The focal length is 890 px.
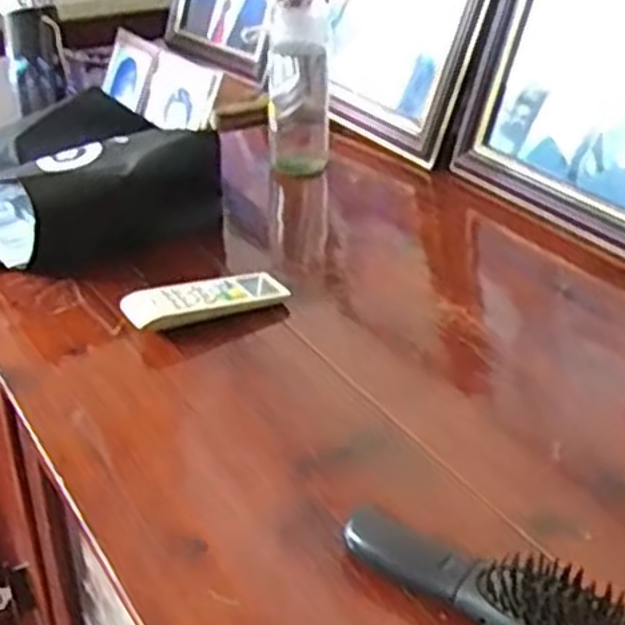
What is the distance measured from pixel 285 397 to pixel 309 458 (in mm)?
73

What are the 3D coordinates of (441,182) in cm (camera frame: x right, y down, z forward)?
(14.6, -14.8, 104.8)

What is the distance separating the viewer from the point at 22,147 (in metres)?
0.975

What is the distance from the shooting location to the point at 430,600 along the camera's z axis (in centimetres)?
46.3

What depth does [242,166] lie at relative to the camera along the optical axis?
48.22 inches

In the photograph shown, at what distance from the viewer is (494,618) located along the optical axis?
1.426 feet

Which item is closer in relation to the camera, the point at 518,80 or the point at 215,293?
the point at 215,293

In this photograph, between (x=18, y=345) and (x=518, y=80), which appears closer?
(x=18, y=345)

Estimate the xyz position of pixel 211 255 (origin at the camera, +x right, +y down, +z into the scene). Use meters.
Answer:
(-0.101, -0.056, 0.892)

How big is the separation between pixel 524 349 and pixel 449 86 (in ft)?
1.010

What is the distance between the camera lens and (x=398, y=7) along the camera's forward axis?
1.370 meters

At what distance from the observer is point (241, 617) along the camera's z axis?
466 mm

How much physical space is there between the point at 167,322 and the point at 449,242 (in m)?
0.448

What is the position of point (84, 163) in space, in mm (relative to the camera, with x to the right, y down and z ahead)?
(-227, -148, 883)

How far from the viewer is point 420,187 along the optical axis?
1049mm

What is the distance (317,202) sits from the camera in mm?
1068

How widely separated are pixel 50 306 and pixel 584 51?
0.726 metres

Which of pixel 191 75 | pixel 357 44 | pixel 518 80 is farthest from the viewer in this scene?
pixel 357 44

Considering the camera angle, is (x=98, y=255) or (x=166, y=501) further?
(x=98, y=255)

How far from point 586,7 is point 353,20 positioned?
420mm

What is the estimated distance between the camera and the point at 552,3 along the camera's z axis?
997 millimetres

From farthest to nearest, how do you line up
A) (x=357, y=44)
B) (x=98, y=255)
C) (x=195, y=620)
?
(x=357, y=44) → (x=98, y=255) → (x=195, y=620)

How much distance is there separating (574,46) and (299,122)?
0.339 metres
